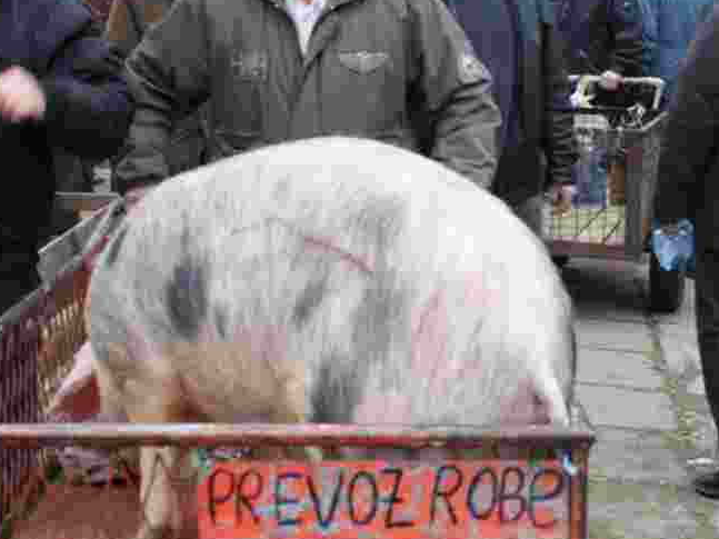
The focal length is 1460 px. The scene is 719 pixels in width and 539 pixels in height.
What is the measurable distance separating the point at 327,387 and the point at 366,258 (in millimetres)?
241

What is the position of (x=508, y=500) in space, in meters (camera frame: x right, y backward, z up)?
(0.25, -2.46, -0.39)

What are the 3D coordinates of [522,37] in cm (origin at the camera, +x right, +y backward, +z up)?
(61, -544, 87)

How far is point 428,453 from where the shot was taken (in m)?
2.50

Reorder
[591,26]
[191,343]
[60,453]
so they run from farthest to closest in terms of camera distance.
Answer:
[591,26] → [60,453] → [191,343]

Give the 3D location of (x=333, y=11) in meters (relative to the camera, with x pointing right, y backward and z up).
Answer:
(-0.07, -4.01, 0.70)

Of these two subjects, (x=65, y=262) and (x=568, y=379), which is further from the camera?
(x=65, y=262)

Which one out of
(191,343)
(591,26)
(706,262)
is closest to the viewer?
(191,343)

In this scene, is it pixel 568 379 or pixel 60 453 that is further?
pixel 60 453

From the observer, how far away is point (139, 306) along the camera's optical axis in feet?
9.59

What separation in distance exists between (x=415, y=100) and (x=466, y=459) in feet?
6.13

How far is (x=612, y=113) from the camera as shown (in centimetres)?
833

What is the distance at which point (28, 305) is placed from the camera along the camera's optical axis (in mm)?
3485

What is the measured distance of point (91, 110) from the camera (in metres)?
3.77

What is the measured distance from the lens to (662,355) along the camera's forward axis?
7685mm

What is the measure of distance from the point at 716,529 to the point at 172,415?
292 centimetres

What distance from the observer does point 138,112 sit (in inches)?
165

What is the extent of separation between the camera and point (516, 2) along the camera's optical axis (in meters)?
5.43

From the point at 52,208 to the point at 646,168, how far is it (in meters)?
4.47

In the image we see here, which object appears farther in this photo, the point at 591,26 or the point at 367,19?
the point at 591,26

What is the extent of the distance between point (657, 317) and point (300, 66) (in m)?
4.98

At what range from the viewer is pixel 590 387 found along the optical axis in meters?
7.05

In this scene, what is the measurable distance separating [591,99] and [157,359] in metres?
6.66
